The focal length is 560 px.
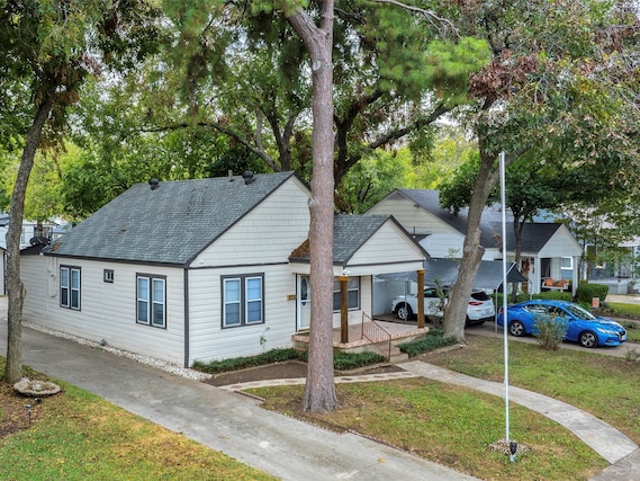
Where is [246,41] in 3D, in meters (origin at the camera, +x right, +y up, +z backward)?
(-2.02, 5.50, -15.50)

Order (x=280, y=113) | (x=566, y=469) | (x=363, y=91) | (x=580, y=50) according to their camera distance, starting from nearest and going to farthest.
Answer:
(x=566, y=469) < (x=580, y=50) < (x=363, y=91) < (x=280, y=113)

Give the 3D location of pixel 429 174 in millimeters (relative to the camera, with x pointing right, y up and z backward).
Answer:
(11020, 6704, -56784)

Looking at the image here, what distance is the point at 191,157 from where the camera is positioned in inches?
1086

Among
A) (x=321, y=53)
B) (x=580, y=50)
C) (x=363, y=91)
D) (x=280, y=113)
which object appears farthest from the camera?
(x=280, y=113)

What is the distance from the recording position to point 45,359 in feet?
49.8

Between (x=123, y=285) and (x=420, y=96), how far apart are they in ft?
33.3

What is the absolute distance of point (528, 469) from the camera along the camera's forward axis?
8.55 metres

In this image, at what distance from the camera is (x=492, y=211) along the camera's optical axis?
32937 millimetres

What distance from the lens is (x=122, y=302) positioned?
54.5 feet

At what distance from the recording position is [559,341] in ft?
57.3

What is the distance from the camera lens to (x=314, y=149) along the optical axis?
11.6 m

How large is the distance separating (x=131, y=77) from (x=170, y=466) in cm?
1514

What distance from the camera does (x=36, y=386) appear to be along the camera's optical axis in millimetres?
11685

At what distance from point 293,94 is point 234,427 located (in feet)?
42.4

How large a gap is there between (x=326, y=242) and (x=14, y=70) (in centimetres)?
845

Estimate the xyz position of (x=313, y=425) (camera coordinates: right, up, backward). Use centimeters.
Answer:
(-12, -340, -1037)

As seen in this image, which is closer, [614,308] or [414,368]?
[414,368]

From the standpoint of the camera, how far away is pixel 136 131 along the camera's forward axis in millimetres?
23227

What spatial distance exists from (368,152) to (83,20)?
13486 mm

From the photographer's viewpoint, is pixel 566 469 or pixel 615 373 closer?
pixel 566 469

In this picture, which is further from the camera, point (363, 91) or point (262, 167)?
point (262, 167)

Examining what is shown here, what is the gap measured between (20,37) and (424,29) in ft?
30.5
